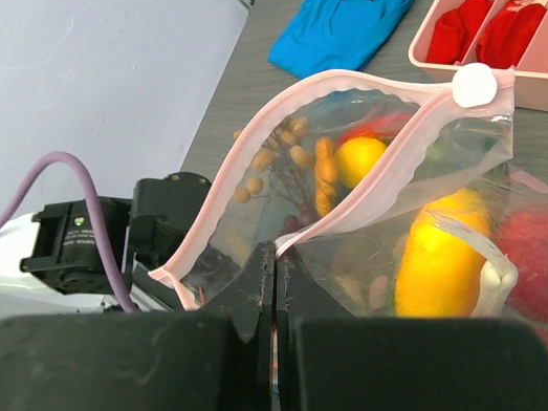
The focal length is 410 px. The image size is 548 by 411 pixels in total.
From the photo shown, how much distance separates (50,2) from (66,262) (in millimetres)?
648

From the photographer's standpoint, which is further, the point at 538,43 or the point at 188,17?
the point at 188,17

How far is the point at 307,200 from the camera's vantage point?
21.2cm

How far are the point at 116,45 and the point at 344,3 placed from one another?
1.542ft

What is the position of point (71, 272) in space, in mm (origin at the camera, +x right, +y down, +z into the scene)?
(-164, 54, 336)

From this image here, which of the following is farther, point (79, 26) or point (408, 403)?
point (79, 26)

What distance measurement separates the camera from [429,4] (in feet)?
1.898

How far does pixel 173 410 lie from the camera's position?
1.22 inches

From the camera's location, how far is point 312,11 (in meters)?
0.737

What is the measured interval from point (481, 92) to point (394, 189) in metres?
0.047

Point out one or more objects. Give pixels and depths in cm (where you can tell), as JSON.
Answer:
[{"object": "white slider", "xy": [475, 85], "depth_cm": 14.8}, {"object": "pink zipper", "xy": [234, 153]}]

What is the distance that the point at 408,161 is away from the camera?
150 millimetres

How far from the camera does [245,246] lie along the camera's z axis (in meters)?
0.219

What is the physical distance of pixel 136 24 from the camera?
0.863 metres

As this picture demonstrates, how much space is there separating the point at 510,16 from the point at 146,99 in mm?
720

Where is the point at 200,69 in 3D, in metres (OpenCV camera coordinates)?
(-0.173, -0.322, 0.973)

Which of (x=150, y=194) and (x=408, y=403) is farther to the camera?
(x=150, y=194)

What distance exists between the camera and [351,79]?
0.195 m
